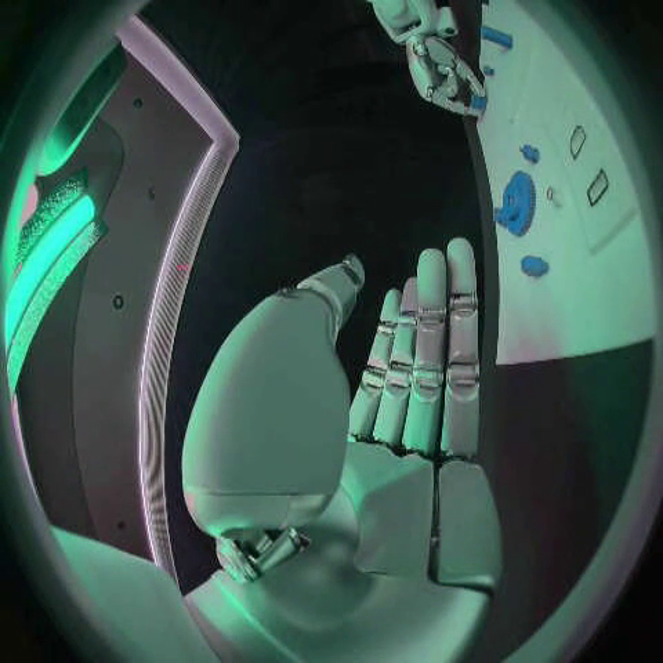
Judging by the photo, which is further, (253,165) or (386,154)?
(253,165)

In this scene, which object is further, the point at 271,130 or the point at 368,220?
the point at 271,130

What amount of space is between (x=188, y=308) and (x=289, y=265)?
2.991ft

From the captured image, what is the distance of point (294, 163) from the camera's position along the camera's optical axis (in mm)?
948

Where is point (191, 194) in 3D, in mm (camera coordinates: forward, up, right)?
(1179, 967, -1263)

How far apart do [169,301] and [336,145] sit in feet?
4.630

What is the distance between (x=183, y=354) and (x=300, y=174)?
1.220 meters

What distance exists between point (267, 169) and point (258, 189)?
0.504 feet

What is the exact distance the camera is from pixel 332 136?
86.9 centimetres

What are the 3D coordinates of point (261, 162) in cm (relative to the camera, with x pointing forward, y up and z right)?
(111.3, 101.1, -54.6)

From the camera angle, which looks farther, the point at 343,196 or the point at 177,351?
the point at 177,351

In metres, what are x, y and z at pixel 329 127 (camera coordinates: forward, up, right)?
(0.894, 1.012, -0.034)

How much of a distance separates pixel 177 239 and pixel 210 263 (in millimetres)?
437

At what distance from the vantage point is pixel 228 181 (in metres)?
1.280

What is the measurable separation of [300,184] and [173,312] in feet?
3.793

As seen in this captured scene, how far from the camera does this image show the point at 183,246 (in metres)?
1.140

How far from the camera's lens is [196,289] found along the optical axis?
1.113 meters

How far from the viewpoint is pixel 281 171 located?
98.5cm

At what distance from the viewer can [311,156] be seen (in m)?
0.901

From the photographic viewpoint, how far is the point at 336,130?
86.6 centimetres

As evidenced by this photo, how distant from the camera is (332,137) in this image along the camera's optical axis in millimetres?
868
